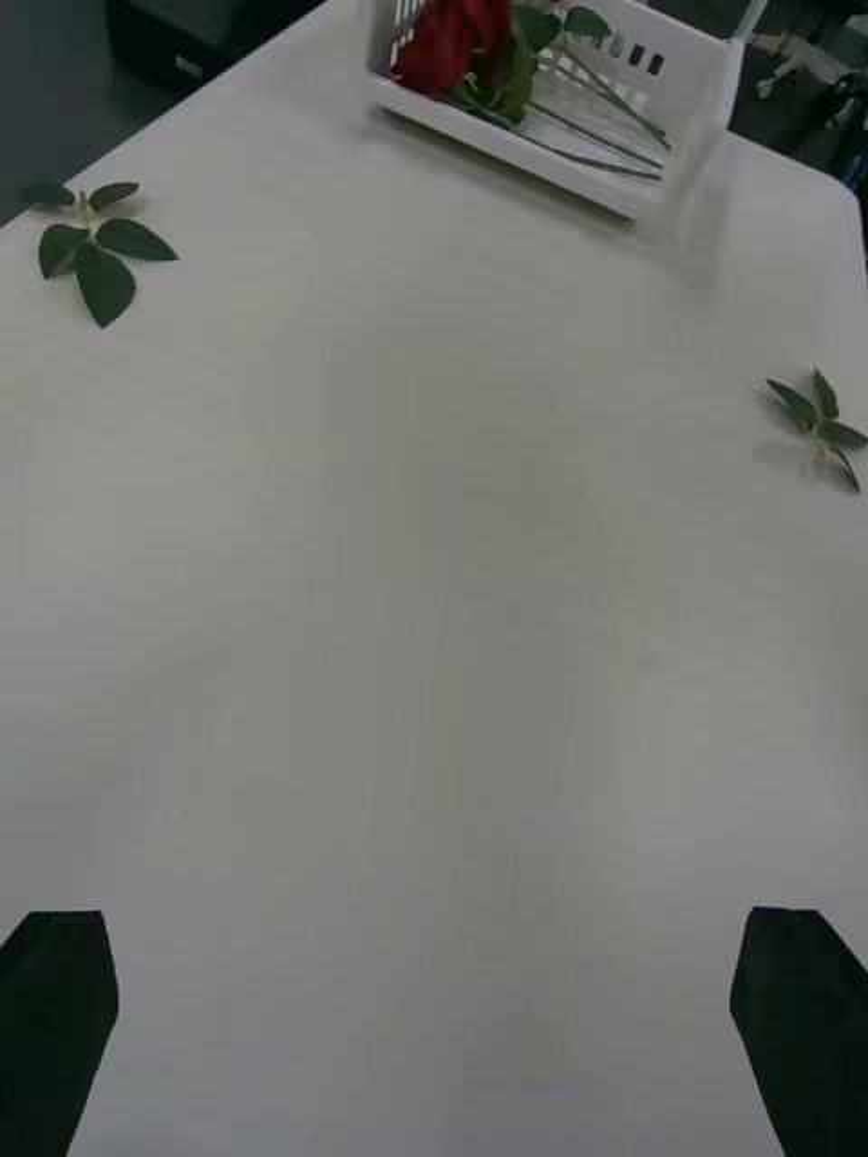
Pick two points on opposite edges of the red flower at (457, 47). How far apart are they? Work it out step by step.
Real span ≈ 9.6 cm
Opposite edges: (404, 47), (498, 47)
Span in pixels = 498 - 404 = 94 px
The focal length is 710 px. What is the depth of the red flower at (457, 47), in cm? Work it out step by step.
Depth = focal length · real span / span in pixels = 710 · 9.6 / 94 = 72.5 cm
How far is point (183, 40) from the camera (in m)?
1.91
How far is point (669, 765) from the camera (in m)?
0.41
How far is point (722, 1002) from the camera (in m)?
0.35
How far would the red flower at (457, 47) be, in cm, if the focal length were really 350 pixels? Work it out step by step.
Depth = focal length · real span / span in pixels = 350 · 9.6 / 94 = 35.7 cm
